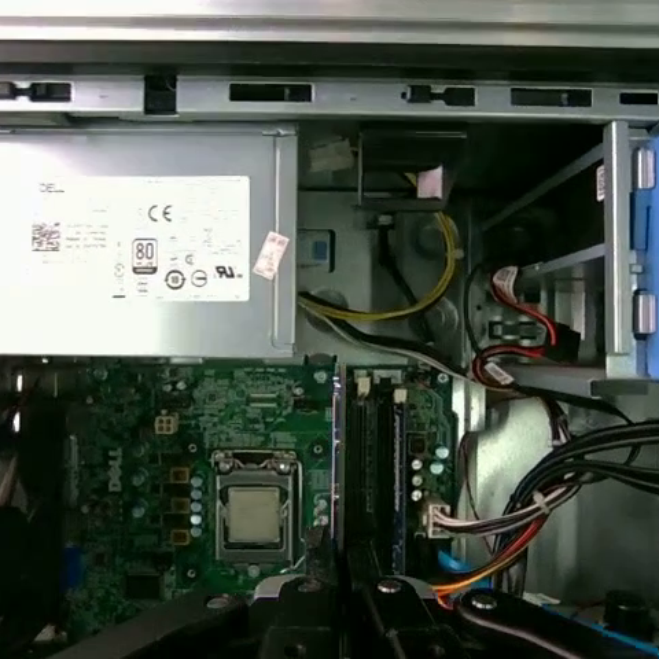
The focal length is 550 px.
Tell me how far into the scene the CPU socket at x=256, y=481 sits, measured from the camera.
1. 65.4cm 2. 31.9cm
2
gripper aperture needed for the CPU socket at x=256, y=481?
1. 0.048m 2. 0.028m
1
